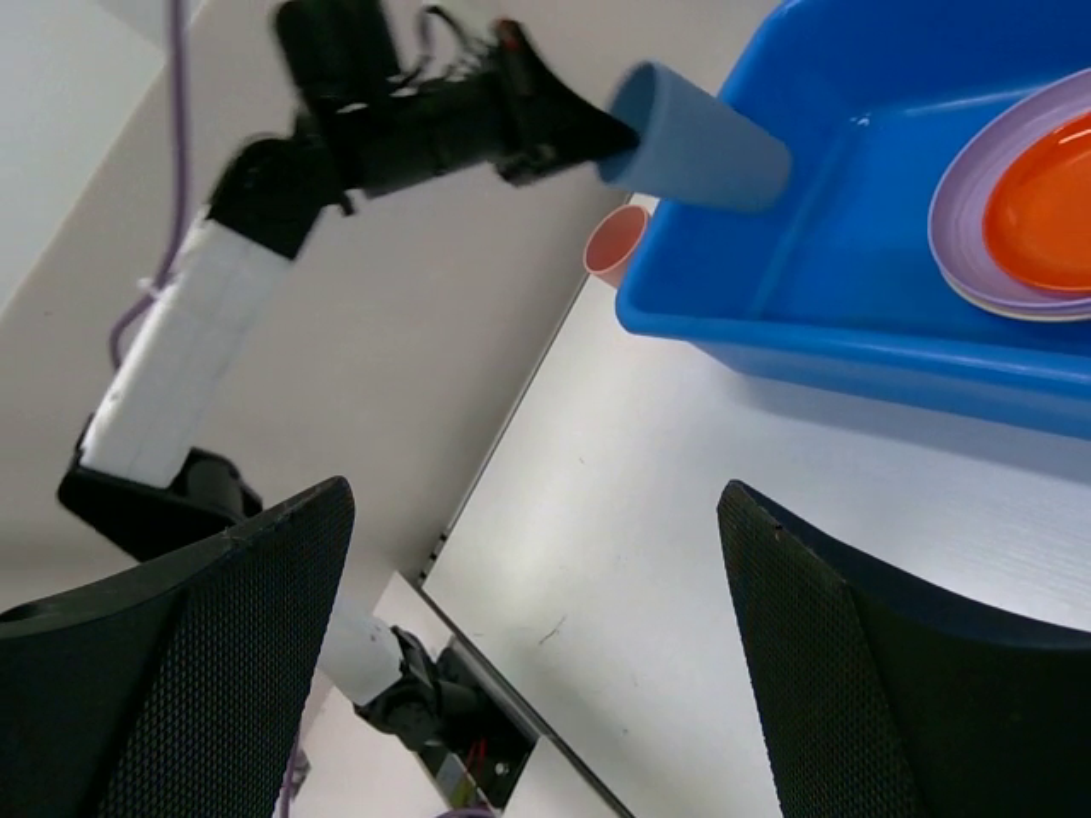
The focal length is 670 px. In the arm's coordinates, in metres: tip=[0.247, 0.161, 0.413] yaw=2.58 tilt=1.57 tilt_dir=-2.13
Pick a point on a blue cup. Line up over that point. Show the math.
Blue cup: pixel (703, 154)
Going straight down, the gripper lands at: (1049, 774)
Offset right in the image ~ -0.012 m
Offset up in the image ~ 0.373 m
Image right, in the arm's axes = (cos(yaw), sin(yaw)) = (cos(2.58), sin(2.58)) = (-0.846, 0.533)
Image up, in the arm's axes = (-sin(yaw), cos(yaw)) = (-0.533, -0.846)
Move = offset right * image right + offset up * image up = -0.012 * (-0.846, 0.533) + 0.373 * (-0.533, -0.846) = (-0.189, -0.322) m
Goal = tip + move = (0.247, 0.161) + (-0.189, -0.322) = (0.058, -0.161) m
Length of the move = sqrt((-0.189)**2 + (-0.322)**2) = 0.373 m
Already lined up (within 0.02 m)? 0.373 >= 0.02, so no
